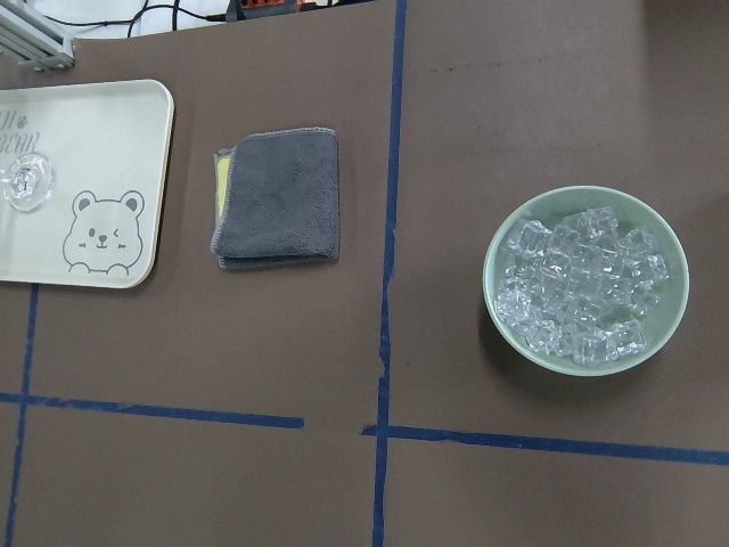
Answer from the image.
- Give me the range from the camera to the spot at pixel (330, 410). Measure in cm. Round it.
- 47 centimetres
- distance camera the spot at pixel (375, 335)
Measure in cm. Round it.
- 46 centimetres
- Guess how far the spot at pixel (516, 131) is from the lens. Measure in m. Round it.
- 0.45 metres
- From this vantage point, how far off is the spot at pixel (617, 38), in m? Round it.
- 0.44 metres
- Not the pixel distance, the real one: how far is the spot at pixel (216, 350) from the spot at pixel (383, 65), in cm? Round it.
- 31 centimetres
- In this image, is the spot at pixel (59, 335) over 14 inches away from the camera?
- Yes
